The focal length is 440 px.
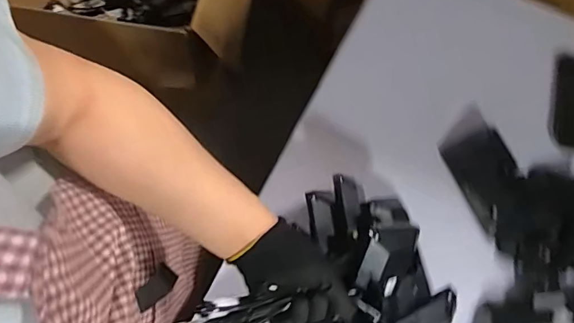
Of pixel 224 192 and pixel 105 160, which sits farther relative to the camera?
pixel 224 192

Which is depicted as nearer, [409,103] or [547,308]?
[547,308]

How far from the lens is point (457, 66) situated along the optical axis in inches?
28.81

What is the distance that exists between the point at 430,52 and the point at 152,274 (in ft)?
1.83

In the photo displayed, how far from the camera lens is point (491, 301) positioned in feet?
2.08

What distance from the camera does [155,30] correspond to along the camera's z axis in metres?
1.03

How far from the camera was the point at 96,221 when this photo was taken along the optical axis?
0.35 metres

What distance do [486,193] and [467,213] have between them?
4.3cm

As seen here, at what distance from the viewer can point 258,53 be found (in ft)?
4.71

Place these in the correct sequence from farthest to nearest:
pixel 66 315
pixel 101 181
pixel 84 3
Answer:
1. pixel 84 3
2. pixel 101 181
3. pixel 66 315

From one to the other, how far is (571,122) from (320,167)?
0.41 metres

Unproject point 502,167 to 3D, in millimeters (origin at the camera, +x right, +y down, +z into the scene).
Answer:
(319, 9, 661)

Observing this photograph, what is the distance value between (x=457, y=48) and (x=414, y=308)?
0.44m

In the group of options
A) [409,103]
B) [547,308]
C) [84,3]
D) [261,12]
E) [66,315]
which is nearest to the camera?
[66,315]

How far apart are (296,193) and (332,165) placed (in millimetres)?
72

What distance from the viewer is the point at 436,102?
29.17 inches

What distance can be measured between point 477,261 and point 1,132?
0.63 m

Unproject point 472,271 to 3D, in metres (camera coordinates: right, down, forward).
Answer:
(0.271, 0.160, 0.656)

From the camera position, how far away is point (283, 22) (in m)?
1.38

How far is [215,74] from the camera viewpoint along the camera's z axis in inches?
58.72

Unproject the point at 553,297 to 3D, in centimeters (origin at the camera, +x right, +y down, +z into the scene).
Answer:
(35.3, 17.9, 60.0)

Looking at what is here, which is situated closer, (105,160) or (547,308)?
(105,160)

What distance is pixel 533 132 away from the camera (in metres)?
0.71
